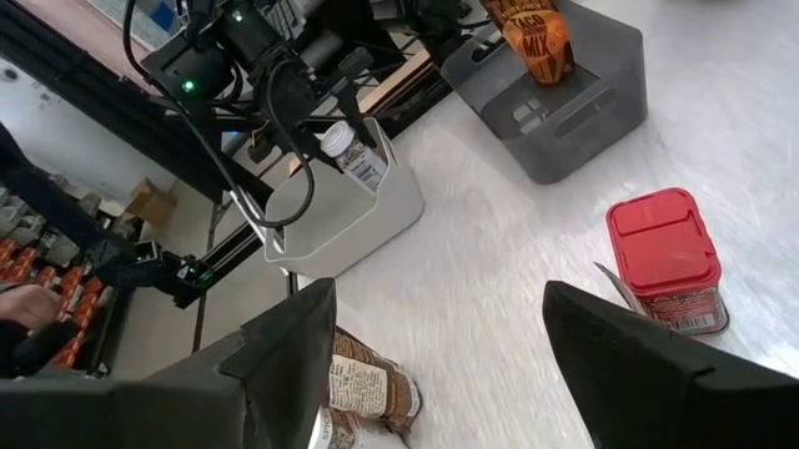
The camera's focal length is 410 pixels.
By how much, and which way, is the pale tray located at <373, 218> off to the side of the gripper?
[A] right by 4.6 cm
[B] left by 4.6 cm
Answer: B
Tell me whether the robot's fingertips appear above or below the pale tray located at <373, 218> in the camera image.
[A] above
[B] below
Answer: B
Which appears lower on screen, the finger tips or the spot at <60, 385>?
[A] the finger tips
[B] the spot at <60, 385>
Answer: B
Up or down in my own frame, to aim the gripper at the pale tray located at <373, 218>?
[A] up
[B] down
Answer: B
